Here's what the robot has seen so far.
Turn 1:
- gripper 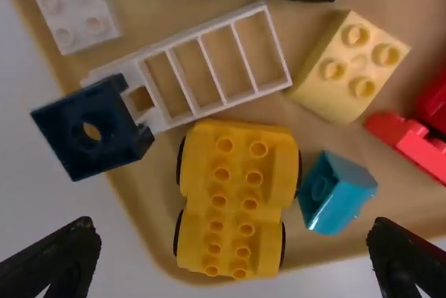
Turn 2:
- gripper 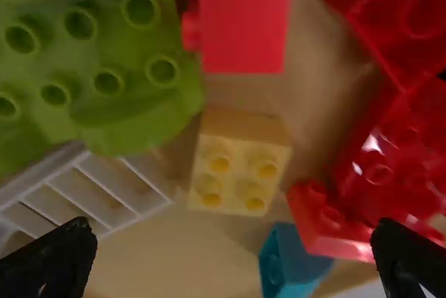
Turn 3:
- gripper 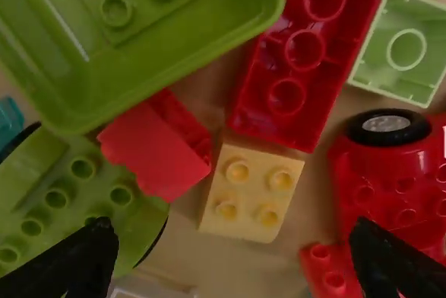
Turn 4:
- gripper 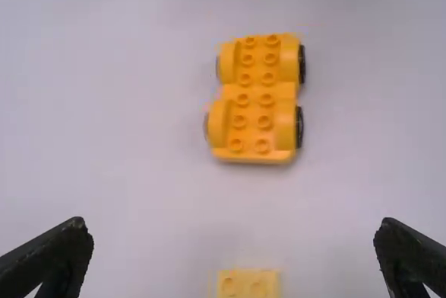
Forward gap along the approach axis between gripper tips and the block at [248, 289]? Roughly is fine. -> 0.03 metres
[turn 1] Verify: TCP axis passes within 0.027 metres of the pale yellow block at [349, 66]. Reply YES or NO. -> NO
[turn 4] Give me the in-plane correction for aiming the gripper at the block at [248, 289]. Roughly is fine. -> 0.01 metres to the right; 0.07 metres down
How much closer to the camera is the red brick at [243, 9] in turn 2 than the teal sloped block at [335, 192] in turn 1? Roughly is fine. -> 0.08 metres
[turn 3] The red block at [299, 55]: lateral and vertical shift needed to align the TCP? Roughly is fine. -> 0.02 metres to the right; 0.05 metres up
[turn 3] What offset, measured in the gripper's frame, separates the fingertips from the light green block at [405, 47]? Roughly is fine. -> 0.06 metres to the right; 0.05 metres up; 0.03 metres forward
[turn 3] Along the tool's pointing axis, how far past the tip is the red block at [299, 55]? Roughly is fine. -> 0.03 metres
